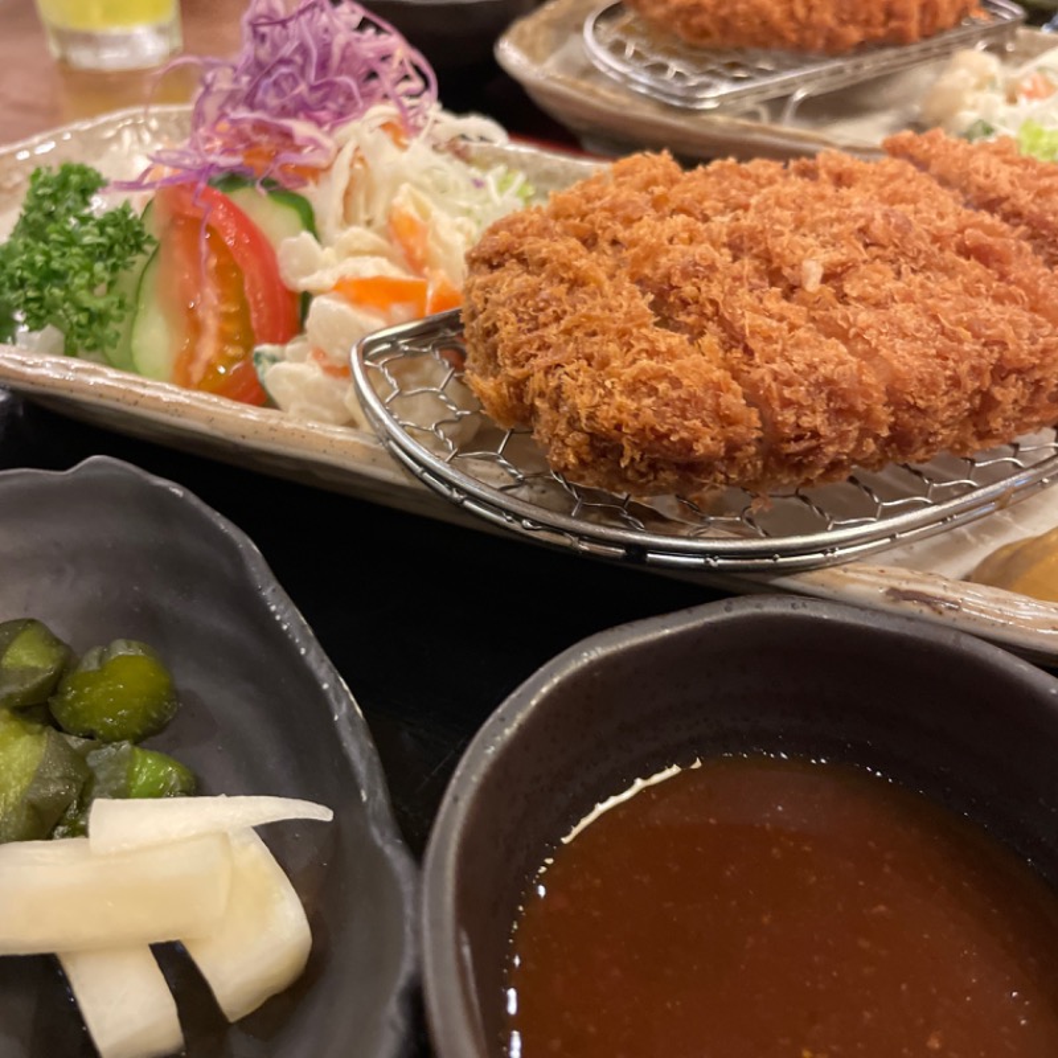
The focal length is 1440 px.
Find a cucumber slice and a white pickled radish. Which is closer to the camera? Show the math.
Cucumber slice: at (132, 298), depth ~ 33.9 cm
White pickled radish: at (187, 817), depth ~ 24.0 cm
Compare the depths: 24.0 < 33.9
Closer: white pickled radish
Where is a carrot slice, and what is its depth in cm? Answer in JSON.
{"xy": [384, 291], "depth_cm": 32.9}
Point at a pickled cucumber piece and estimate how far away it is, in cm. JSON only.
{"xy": [122, 779], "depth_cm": 25.2}
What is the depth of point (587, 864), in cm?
23.7
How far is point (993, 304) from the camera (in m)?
0.290
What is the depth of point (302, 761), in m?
0.259
